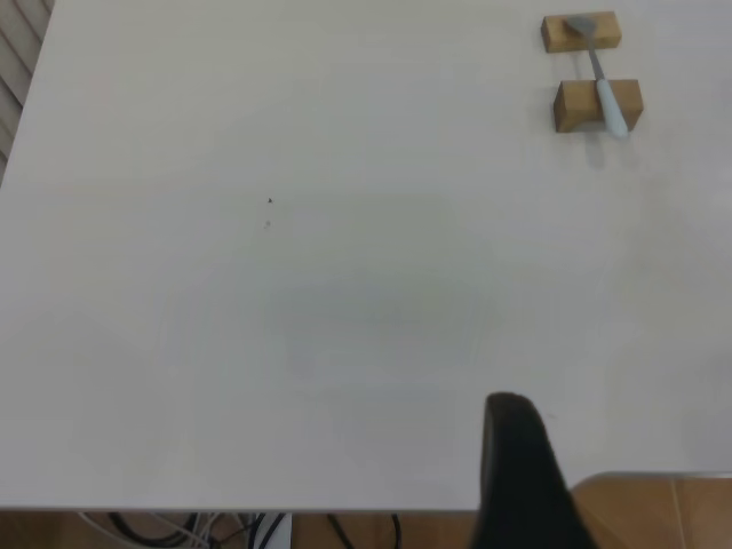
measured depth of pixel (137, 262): 0.527 m
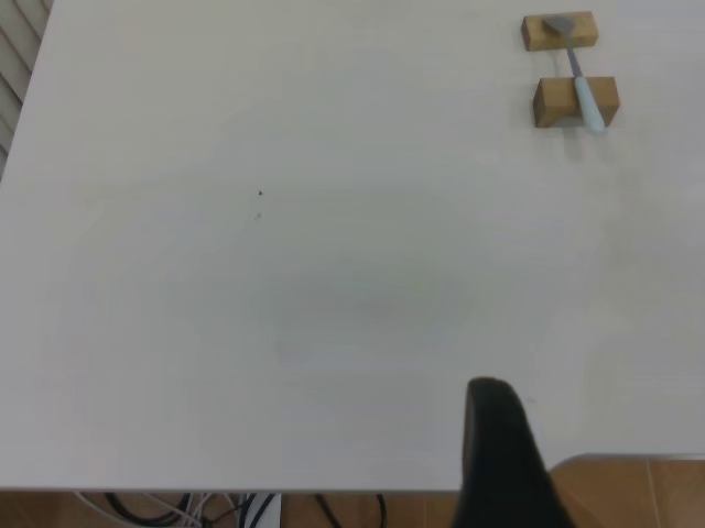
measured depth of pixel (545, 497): 0.086 m
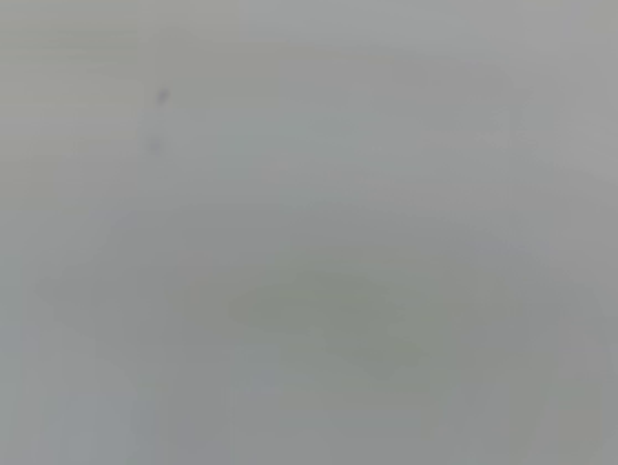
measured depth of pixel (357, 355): 0.495 m
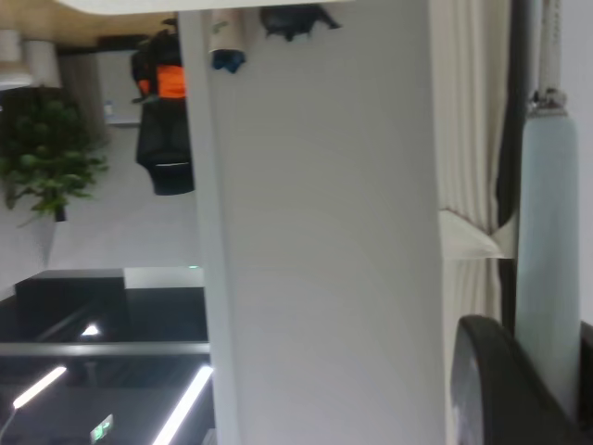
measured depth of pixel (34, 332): 5.235 m
